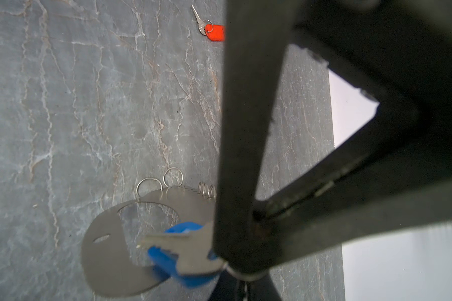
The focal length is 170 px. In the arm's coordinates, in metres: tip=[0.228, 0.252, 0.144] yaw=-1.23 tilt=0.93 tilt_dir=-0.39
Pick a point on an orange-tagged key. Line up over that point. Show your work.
Orange-tagged key: at (215, 30)
Going straight down, the gripper lands at: (163, 208)
Gap right in the picture ≈ 0.057 m
Gap up in the picture ≈ 0.243 m
Picture right, in the arm's axes = (cos(yaw), sin(yaw)) = (cos(-1.23), sin(-1.23)) = (0.334, -0.942)
Picture up, in the arm's axes = (-sin(yaw), cos(yaw)) = (0.942, 0.334)
Move = gap right · picture right + gap up · picture up = 0.057 · (0.334, -0.942) + 0.243 · (0.942, 0.334) = (0.248, 0.027) m
Goal = tip + move = (0.228, 0.252) + (0.248, 0.027) = (0.476, 0.279) m
Length of the move = √(0.248² + 0.027²) = 0.249 m
Already lined up (within 0.02 m)? 0.249 ≥ 0.02, so no
